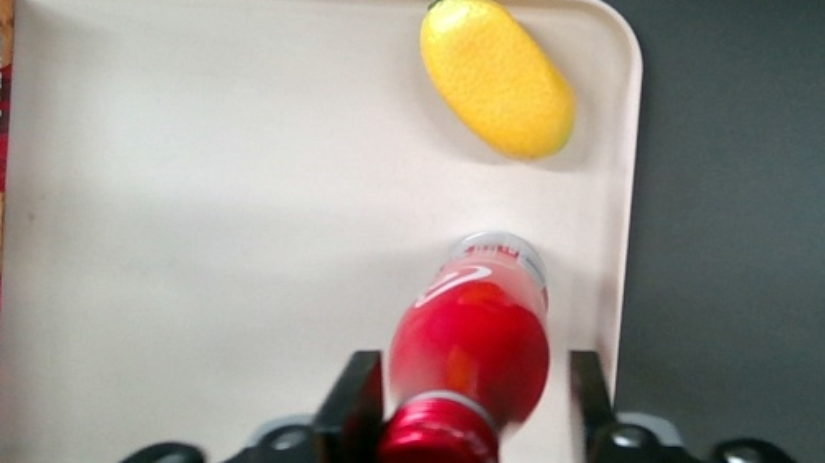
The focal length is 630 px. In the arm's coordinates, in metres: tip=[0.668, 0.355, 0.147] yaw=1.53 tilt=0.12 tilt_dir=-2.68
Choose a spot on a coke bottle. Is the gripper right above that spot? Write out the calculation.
Coke bottle: at (467, 362)
Where the gripper would land: (467, 382)
Error right in the picture ≈ 0.000 m
Error up in the picture ≈ 0.004 m
Picture right, in the arm's axes = (cos(yaw), sin(yaw)) = (cos(1.53), sin(1.53)) = (0.041, 0.999)
Picture up, in the arm's axes = (-sin(yaw), cos(yaw)) = (-0.999, 0.041)
Move = error right × picture right + error up × picture up = 0.000 × (0.041, 0.999) + 0.004 × (-0.999, 0.041) = (-0.004, 0.000) m
Goal = tip + move = (0.668, 0.355) + (-0.004, 0.000) = (0.664, 0.355) m
Distance to move = √((-0.004)² + 0.000²) = 0.004 m
Lined up (within 0.02 m)? 0.004 < 0.02, so yes
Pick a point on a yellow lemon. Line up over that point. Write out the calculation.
Yellow lemon: at (496, 77)
Where the gripper would land: (467, 382)
Error right in the picture ≈ 0.000 m
Error up in the picture ≈ 0.087 m
Picture right, in the arm's axes = (cos(yaw), sin(yaw)) = (cos(1.53), sin(1.53)) = (0.041, 0.999)
Picture up, in the arm's axes = (-sin(yaw), cos(yaw)) = (-0.999, 0.041)
Move = error right × picture right + error up × picture up = 0.000 × (0.041, 0.999) + 0.087 × (-0.999, 0.041) = (-0.087, 0.004) m
Goal = tip + move = (0.668, 0.355) + (-0.087, 0.004) = (0.581, 0.359) m
Distance to move = √((-0.087)² + 0.004²) = 0.087 m
Lined up before moving (within 0.02 m)? 0.087 ≥ 0.02, so no
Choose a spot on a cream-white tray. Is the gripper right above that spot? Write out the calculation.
Cream-white tray: at (221, 182)
Where the gripper would land: (467, 382)
Error right in the picture ≈ -0.145 m
Error up in the picture ≈ 0.043 m
Picture right, in the arm's axes = (cos(yaw), sin(yaw)) = (cos(1.53), sin(1.53)) = (0.041, 0.999)
Picture up, in the arm's axes = (-sin(yaw), cos(yaw)) = (-0.999, 0.041)
Move = error right × picture right + error up × picture up = -0.145 × (0.041, 0.999) + 0.043 × (-0.999, 0.041) = (-0.049, -0.143) m
Goal = tip + move = (0.668, 0.355) + (-0.049, -0.143) = (0.619, 0.212) m
Distance to move = √((-0.049)² + (-0.143)²) = 0.151 m
Lined up (within 0.02 m)? 0.151 ≥ 0.02, so no
